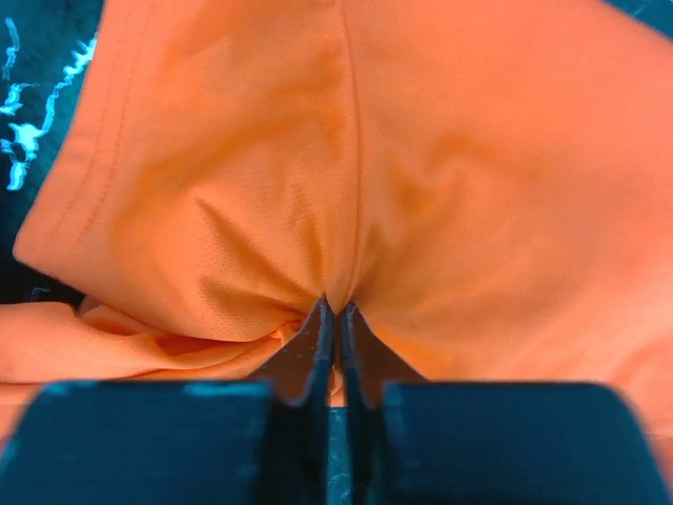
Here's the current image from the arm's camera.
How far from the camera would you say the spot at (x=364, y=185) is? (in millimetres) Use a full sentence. Relative to the camera, the spot at (x=364, y=185) sits at a depth of 148 mm.
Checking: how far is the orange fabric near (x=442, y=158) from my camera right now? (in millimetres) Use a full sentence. The orange fabric near (x=442, y=158) lies at roughly 152 mm from the camera.
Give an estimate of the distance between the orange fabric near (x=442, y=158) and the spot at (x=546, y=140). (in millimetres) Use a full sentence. In the real scene, the orange fabric near (x=442, y=158) and the spot at (x=546, y=140) are separated by 41 mm, point to point.
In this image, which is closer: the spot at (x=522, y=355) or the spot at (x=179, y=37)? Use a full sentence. Weighing the spot at (x=522, y=355) against the spot at (x=179, y=37) for camera distance, the nearer is the spot at (x=179, y=37).
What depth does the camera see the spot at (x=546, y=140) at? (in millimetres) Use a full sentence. The z-distance from the camera to the spot at (x=546, y=140) is 155 mm.
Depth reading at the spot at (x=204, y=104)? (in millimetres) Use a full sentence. The camera's distance to the spot at (x=204, y=104) comes out to 142 mm.
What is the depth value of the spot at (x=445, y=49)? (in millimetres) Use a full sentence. The distance from the camera to the spot at (x=445, y=49) is 144 mm.
